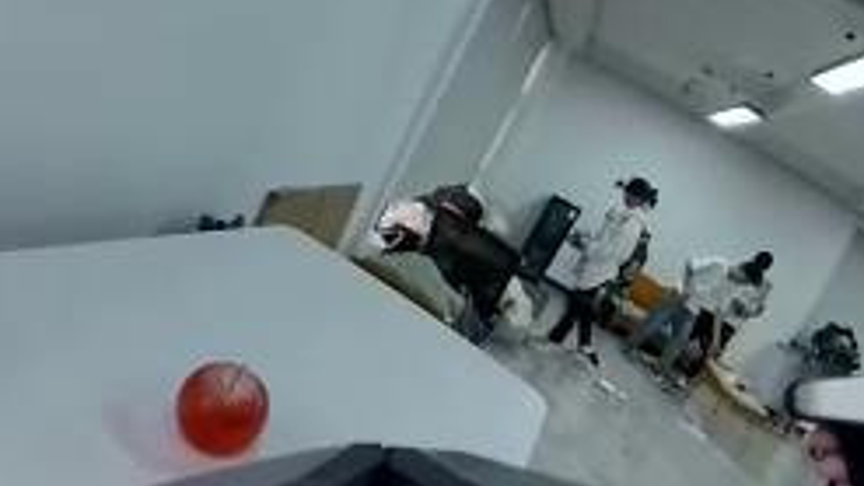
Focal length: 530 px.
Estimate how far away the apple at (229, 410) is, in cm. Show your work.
Real size ≈ 7.5 cm
Endpoints: (176, 410), (267, 410)
Size in the image = 267 - 176 = 91 px
Distance from the camera = focal length × real size / size in the image = 530 × 7.5 / 91 = 43.7 cm
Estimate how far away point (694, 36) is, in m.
3.962
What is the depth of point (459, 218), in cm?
240.6
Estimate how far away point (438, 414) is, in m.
0.658
